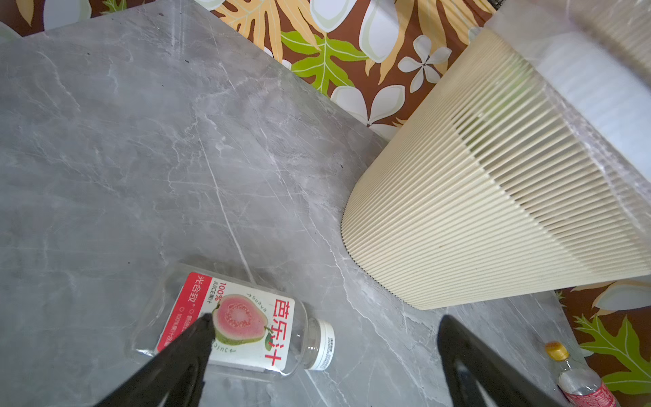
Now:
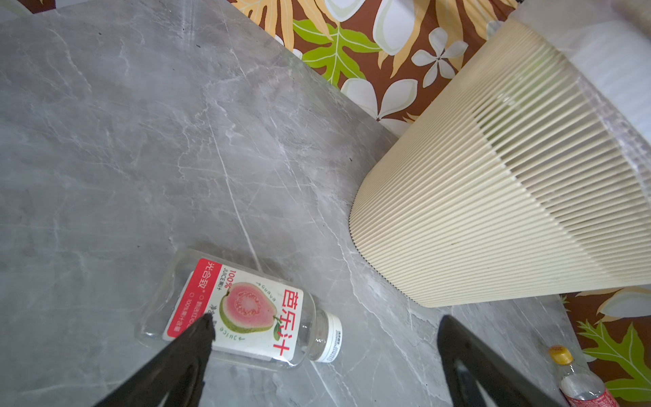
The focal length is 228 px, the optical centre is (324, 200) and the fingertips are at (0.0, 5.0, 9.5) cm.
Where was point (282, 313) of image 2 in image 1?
[273, 323]
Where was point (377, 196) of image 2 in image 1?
[368, 201]
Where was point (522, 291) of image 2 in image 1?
[512, 290]
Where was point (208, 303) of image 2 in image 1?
[197, 317]
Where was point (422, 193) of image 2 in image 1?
[409, 197]
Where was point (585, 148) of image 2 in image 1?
[556, 151]
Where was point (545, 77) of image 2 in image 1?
[517, 83]
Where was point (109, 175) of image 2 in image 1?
[98, 193]
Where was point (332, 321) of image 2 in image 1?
[324, 329]
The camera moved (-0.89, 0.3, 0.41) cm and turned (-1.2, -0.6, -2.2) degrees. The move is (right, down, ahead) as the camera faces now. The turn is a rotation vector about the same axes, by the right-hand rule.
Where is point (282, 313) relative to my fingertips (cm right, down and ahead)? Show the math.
In image 1: (273, 323)
Lens distortion: small
With the camera's turn undone = (273, 323) rotated by (1.2, 0.6, 2.2) degrees = (272, 315)
Shift in x = 272 − 282 = -10 px
Pixels from centre = 272 − 324 = -52 px
Depth = (focal length × move right − pixels from centre × move ahead) ÷ shift = (228 × (-0.89) − (-52) × 0.41) ÷ (-10) = (-202.92 − (-21.32)) ÷ (-10) = -181.6 ÷ (-10) = 18.2 cm
Right of the camera ≈ -3.3 cm
Down from the camera ≈ 8.4 cm
From the fingertips = (right, down, depth) − fingertips = (-3.3, 8.4, 18.2) − (0.0, 5.0, 9.5) = (-3.3, 3.4, 8.7) cm
Between the fingers? no
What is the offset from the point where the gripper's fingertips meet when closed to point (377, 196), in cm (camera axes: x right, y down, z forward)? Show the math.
In image 1: (368, 201)
Lens distortion: small
With the camera's turn undone = (368, 201) rotated by (1.2, 0.6, 2.2) degrees = (371, 198)
Shift in x = 371 − 377 = -6 px, too small to triangulate
Estimated depth ≈ 29.4 cm
Right of the camera = (x − centre x) × depth ÷ focal length = (377 − 324) × 29.4 ÷ 228 = 6.8 cm
Down from the camera = (y − centre y) × depth ÷ focal length = (196 − 200) × 29.4 ÷ 228 = -0.5 cm
From the fingertips = (right, down, depth) − fingertips = (6.8, -0.5, 29.4) − (0.0, 5.0, 9.5) = (6.8, -5.5, 19.9) cm
Between the fingers? no
